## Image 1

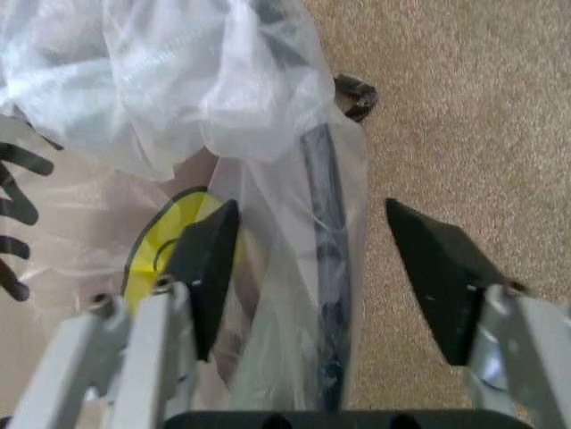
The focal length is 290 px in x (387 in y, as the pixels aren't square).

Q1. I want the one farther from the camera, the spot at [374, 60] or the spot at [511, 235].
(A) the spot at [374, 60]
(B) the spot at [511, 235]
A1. A

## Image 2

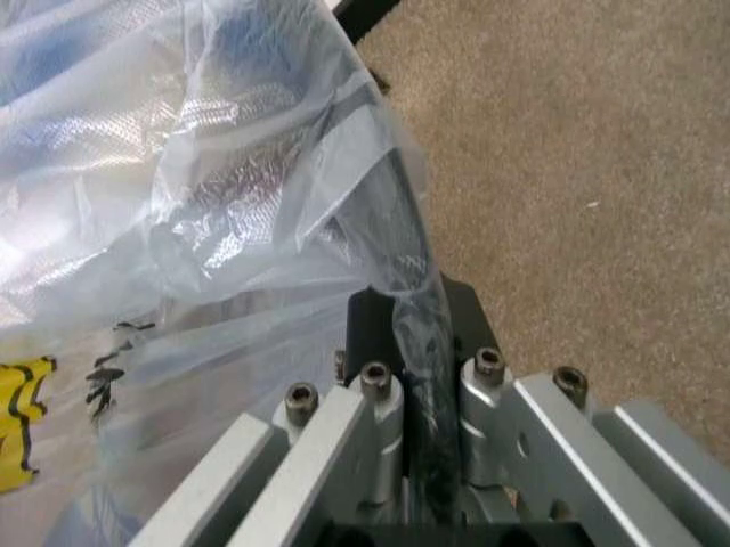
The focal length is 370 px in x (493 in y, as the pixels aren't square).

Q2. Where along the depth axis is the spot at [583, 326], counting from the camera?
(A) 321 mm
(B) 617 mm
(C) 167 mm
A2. A

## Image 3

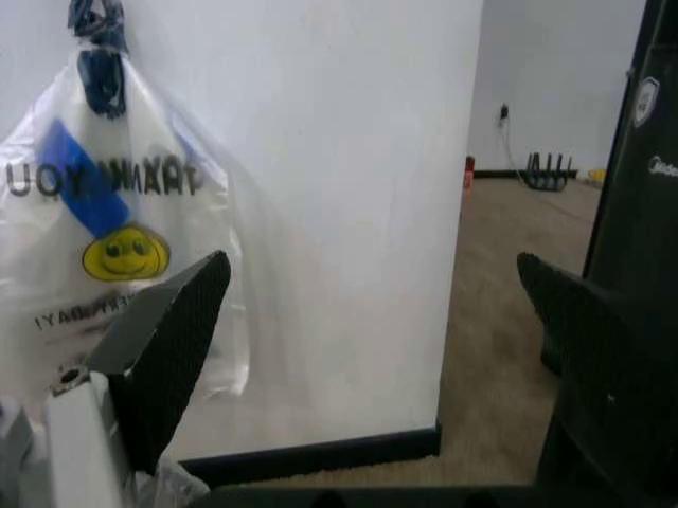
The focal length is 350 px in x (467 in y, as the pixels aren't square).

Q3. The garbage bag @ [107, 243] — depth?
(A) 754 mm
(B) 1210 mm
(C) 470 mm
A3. C

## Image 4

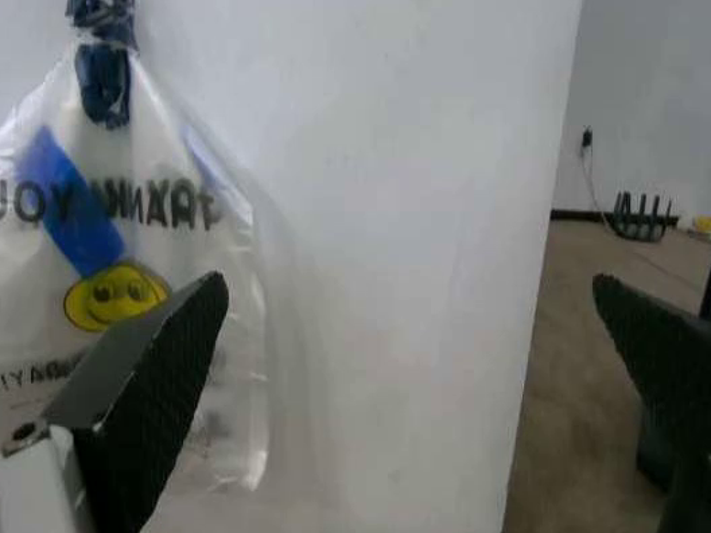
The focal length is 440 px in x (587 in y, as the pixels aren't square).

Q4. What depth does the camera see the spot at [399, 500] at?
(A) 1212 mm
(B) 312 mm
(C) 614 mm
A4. C

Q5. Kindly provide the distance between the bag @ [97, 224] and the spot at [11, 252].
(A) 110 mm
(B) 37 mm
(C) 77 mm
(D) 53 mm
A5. C

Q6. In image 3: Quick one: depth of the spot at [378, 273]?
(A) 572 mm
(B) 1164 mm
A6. A

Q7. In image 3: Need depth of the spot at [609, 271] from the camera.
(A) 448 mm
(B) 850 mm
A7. A

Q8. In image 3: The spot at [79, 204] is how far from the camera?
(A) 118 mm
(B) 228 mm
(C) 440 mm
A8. C

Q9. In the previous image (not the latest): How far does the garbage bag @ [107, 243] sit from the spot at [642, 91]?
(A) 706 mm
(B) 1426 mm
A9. A

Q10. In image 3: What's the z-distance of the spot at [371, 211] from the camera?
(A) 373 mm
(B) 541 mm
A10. B

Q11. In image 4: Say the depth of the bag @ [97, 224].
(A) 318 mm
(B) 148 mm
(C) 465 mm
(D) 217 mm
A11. C

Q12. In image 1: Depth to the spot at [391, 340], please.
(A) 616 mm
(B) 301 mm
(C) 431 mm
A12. B

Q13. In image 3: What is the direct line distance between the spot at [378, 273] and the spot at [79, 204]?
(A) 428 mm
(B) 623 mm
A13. A

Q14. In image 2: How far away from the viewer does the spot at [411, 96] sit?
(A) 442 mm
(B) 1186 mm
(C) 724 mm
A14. A

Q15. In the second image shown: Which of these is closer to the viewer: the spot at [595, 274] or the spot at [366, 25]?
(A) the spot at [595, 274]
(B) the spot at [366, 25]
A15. A

